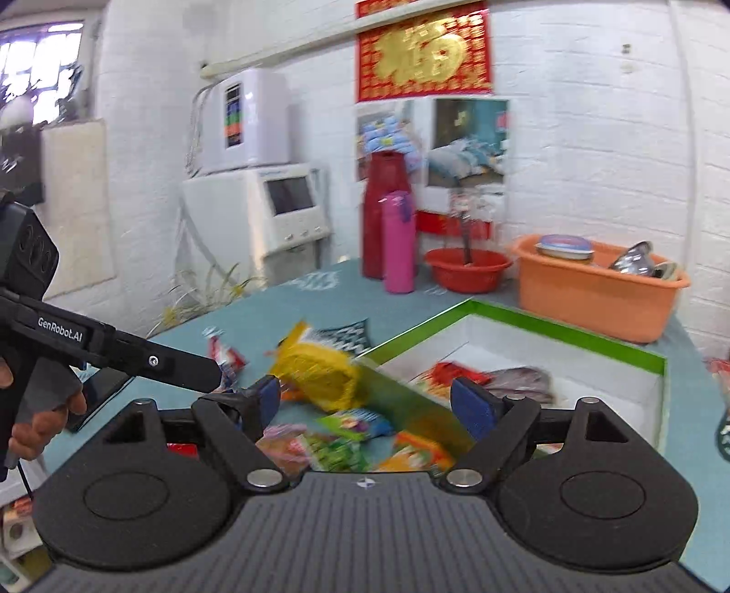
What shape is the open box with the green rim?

It is rectangular.

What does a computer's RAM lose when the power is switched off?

The data stored in it.

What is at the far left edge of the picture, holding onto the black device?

It is a person's hand.

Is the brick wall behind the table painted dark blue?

No, it's white.

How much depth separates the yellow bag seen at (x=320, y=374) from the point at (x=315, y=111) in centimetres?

roughly 56.5cm

